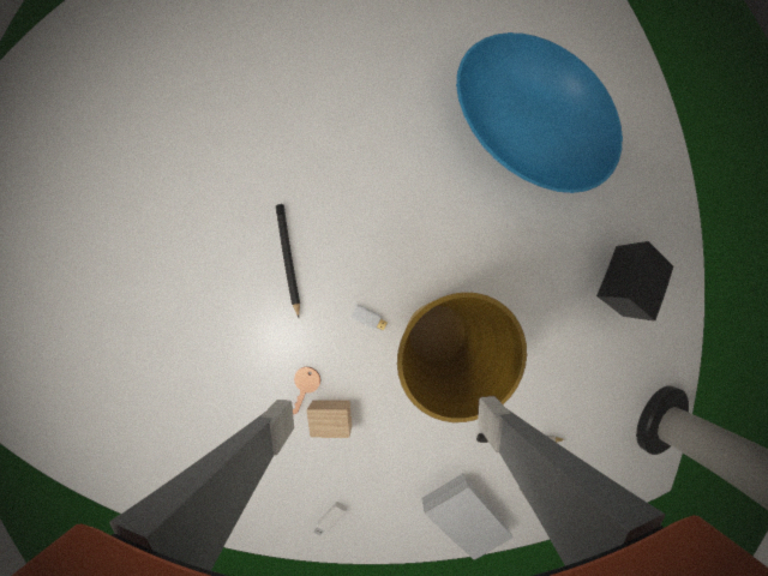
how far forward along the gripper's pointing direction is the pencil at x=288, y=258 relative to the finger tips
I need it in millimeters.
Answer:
The pencil at x=288, y=258: 138 millimeters.
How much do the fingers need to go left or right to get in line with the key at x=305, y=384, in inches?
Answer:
About 3 inches to the left, I think.
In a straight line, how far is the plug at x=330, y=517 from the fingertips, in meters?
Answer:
0.24 meters.
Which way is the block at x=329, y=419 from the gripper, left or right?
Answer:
From what I can see, left.
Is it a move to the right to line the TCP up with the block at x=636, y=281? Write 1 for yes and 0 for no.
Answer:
1
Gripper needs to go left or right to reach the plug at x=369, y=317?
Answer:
left
